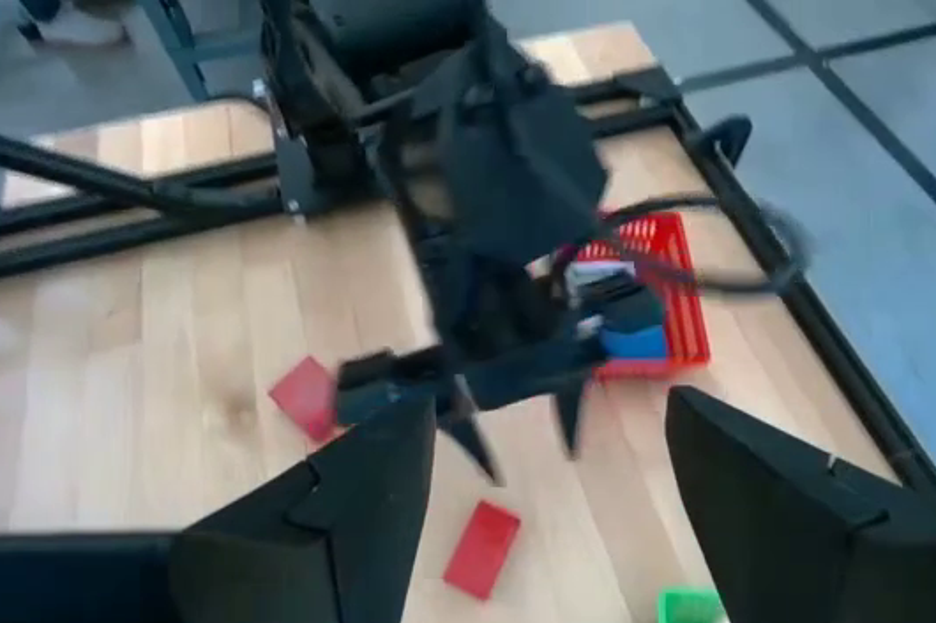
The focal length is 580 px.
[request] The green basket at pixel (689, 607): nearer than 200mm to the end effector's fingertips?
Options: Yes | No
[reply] No
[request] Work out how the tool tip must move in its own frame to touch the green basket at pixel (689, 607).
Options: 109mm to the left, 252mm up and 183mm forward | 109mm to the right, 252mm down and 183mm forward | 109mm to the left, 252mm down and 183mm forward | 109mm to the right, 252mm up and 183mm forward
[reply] 109mm to the right, 252mm down and 183mm forward
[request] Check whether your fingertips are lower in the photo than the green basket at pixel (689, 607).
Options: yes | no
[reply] no
